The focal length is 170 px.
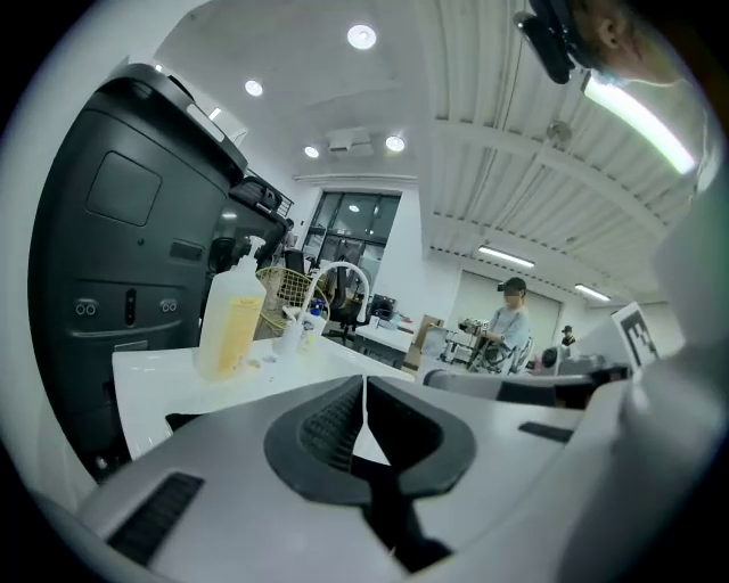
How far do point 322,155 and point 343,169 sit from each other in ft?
2.881

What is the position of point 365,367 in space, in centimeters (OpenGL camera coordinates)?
(0.6, -29.2, -62.8)

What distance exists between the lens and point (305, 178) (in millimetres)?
6042

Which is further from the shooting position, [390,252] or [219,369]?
[390,252]

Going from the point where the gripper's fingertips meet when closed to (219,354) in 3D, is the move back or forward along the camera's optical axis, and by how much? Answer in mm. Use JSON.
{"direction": "forward", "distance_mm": 151}

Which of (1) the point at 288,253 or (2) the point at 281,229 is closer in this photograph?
(2) the point at 281,229

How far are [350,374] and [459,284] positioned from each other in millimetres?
4976

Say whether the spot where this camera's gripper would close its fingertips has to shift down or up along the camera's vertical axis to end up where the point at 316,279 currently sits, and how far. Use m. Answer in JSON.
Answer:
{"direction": "up", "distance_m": 0.090}

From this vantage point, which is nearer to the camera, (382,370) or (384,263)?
(382,370)

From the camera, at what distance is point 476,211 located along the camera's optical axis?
8.286ft

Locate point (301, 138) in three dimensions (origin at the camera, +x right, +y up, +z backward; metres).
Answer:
(-2.002, 4.947, -4.294)

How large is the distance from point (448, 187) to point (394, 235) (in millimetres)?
3022

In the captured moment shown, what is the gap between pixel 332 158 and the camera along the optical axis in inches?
201.93

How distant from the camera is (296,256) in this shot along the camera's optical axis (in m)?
1.834

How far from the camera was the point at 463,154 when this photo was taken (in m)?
1.557

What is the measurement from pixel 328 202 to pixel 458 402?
7.595 metres

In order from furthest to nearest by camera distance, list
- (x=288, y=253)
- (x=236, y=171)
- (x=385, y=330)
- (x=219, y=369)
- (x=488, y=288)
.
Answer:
(x=488, y=288) > (x=288, y=253) > (x=385, y=330) > (x=236, y=171) > (x=219, y=369)

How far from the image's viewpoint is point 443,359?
12.714 ft

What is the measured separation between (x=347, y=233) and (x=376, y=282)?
2.233m

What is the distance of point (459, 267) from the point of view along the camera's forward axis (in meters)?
4.642

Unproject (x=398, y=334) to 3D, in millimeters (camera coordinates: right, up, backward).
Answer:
(321, -399, -1549)

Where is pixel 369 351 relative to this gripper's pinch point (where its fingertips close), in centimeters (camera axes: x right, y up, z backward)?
(3.9, -40.0, -114.4)

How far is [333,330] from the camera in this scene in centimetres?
234.9

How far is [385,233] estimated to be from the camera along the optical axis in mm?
5626

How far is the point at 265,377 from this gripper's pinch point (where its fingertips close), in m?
0.432

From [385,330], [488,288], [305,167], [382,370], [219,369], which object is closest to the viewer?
[219,369]

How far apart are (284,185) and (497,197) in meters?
6.914
